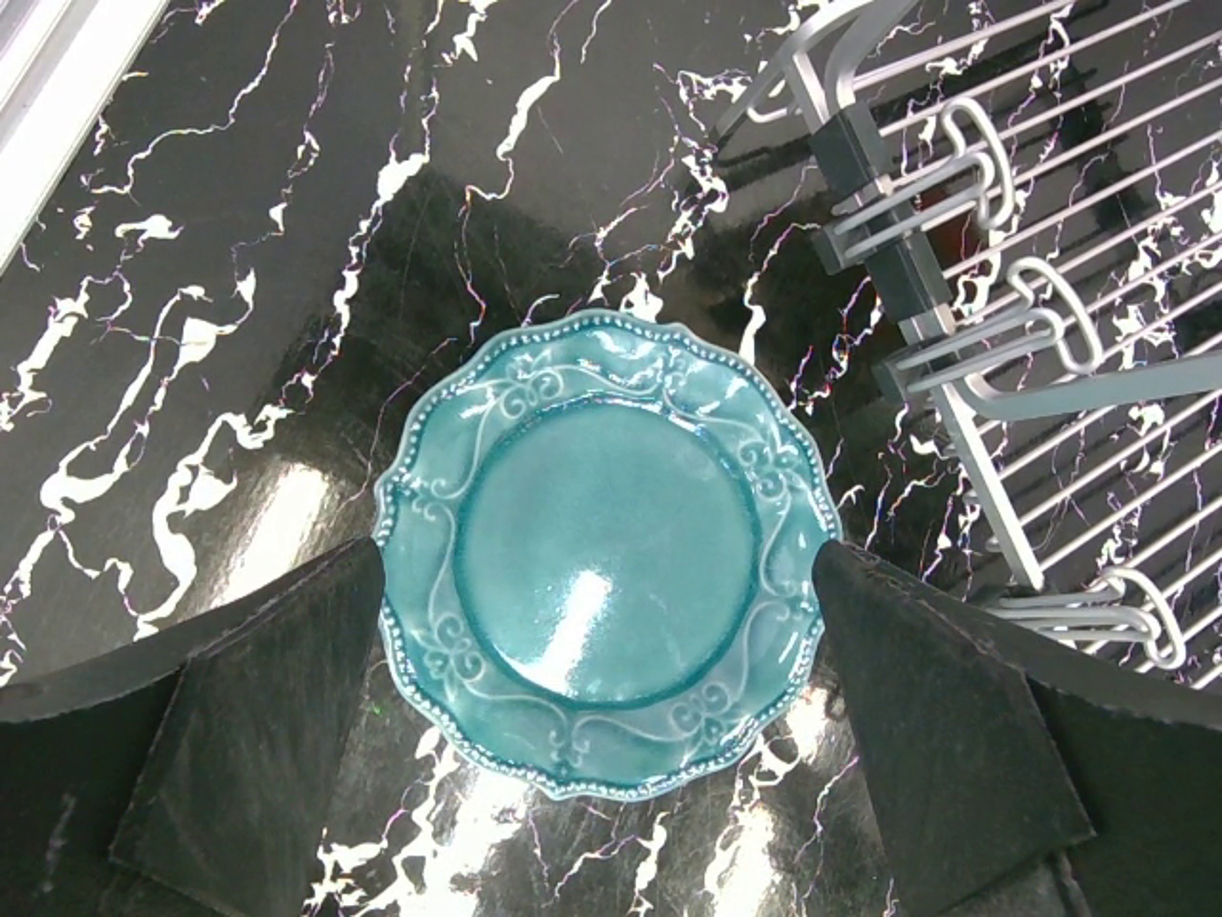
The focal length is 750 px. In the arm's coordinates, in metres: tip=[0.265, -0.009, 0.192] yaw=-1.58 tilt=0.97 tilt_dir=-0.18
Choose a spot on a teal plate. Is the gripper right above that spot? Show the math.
Teal plate: pixel (608, 514)
Going straight down, the gripper lands at: (506, 543)
Error right in the image ≈ 0.044 m
Error up in the image ≈ 0.013 m
Image right, in the arm's axes = (cos(yaw), sin(yaw)) = (cos(-1.58), sin(-1.58)) = (-0.009, -1.000)
Image up, in the arm's axes = (-sin(yaw), cos(yaw)) = (1.000, -0.009)
Move = error right * image right + error up * image up = 0.044 * (-0.009, -1.000) + 0.013 * (1.000, -0.009) = (0.013, -0.044) m
New position = tip + move = (0.265, -0.009) + (0.013, -0.044) = (0.278, -0.053) m
Length of the move = sqrt(0.013^2 + (-0.044)^2) = 0.046 m
Lined up (within 0.02 m)? 0.046 >= 0.02, so no
